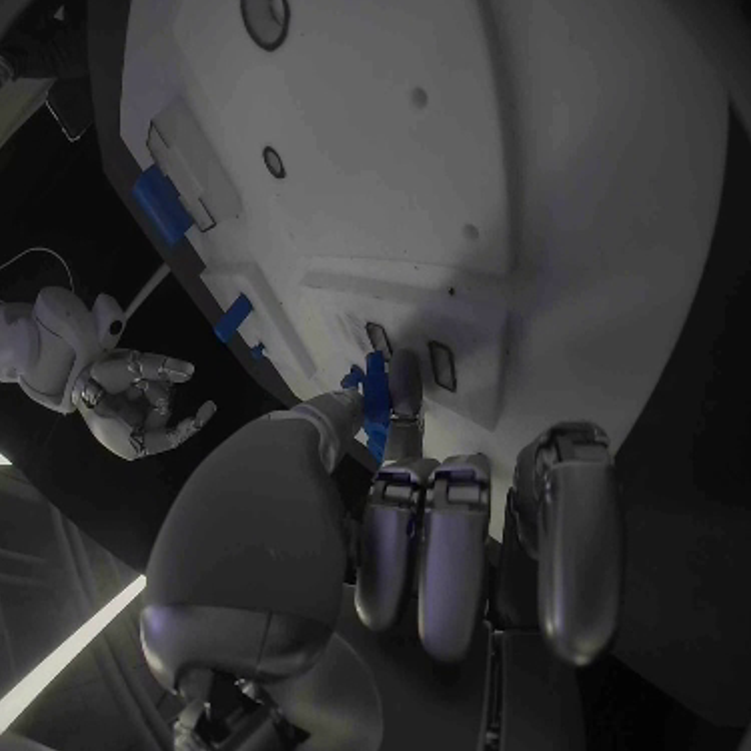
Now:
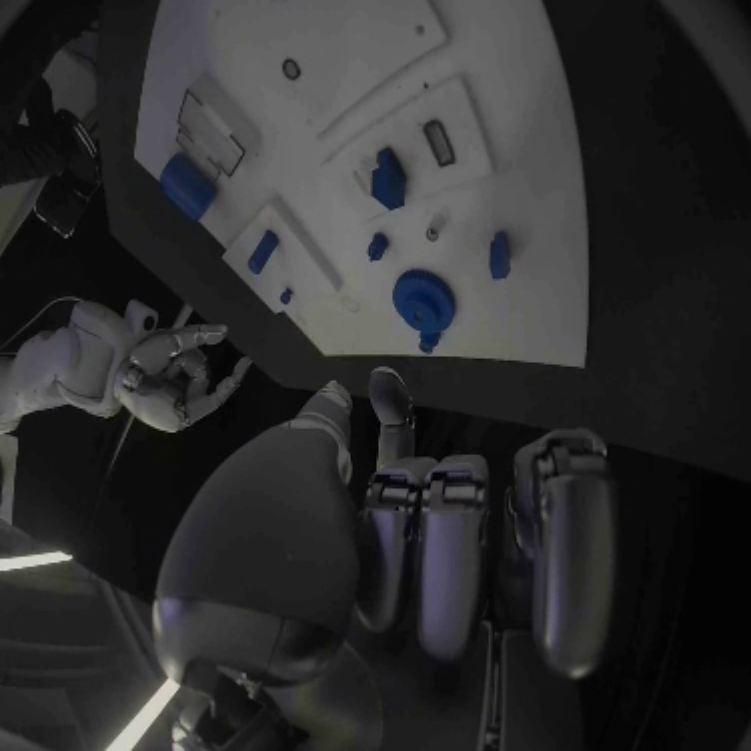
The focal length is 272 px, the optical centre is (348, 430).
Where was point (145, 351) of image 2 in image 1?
[105, 370]
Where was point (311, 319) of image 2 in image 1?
[287, 374]
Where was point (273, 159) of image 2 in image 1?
[254, 232]
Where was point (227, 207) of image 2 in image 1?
[207, 238]
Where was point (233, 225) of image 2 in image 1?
[213, 255]
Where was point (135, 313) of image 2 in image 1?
[102, 313]
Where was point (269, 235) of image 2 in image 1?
[244, 300]
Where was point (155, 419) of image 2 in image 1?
[110, 442]
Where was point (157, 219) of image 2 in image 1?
hidden
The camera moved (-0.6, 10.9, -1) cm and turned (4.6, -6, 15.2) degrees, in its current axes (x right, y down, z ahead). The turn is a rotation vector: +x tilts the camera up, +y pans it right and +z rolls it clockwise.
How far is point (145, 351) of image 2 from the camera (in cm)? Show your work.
Same point in image 1: (105, 370)
Lens distortion: too large to triangulate
Depth by eye: about 25.9 cm
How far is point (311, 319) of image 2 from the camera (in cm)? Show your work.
Same point in image 1: (287, 374)
Lens distortion: too large to triangulate
Depth by eye: about 36.7 cm
